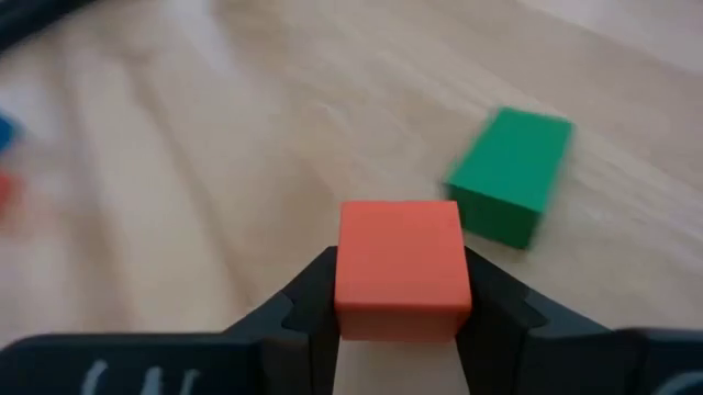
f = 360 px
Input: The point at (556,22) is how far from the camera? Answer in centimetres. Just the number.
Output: 16.7
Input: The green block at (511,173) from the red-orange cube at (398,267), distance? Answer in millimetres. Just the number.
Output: 56
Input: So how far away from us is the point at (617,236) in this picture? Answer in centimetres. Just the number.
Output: 11.3
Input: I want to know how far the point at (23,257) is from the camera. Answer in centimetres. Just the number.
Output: 17.8
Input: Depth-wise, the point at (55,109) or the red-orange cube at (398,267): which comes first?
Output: red-orange cube at (398,267)
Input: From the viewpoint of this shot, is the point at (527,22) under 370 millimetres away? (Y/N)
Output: Y.
